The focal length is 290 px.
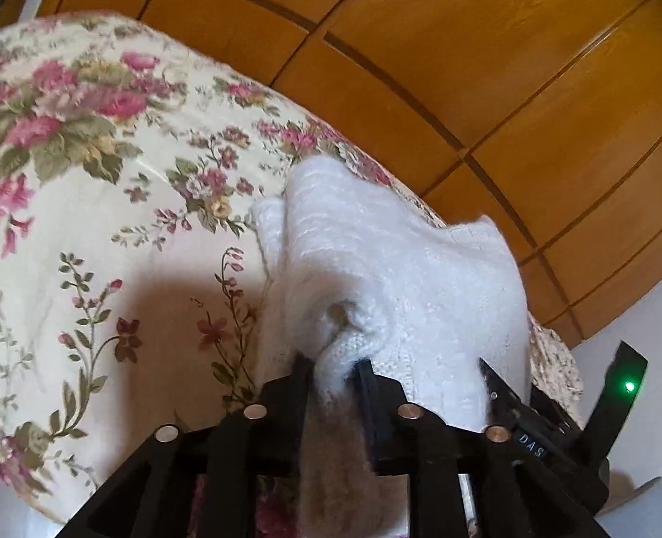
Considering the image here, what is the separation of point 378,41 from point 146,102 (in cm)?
43.9

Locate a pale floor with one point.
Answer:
[652,319]

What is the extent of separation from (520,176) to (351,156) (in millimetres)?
453

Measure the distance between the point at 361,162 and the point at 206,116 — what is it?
0.245m

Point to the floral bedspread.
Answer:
(75,208)

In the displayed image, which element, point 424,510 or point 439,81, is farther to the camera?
point 439,81

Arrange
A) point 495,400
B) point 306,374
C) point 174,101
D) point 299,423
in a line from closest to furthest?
point 299,423
point 306,374
point 495,400
point 174,101

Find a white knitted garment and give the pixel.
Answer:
(381, 272)

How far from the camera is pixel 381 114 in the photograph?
1.706ft

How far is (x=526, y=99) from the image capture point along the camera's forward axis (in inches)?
17.08

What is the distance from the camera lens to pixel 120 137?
0.154m

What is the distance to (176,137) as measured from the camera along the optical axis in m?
0.196

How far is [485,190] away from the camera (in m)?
0.599

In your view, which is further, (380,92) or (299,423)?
(380,92)

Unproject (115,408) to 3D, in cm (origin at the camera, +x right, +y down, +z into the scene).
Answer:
(-8.3, 5.2, 7.7)

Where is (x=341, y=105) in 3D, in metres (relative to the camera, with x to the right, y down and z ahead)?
(0.020, -0.330, 0.516)

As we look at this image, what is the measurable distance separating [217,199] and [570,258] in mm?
972

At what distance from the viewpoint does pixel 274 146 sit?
29.4 centimetres

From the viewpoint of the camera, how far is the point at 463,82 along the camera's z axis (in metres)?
0.446

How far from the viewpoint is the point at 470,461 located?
59 mm
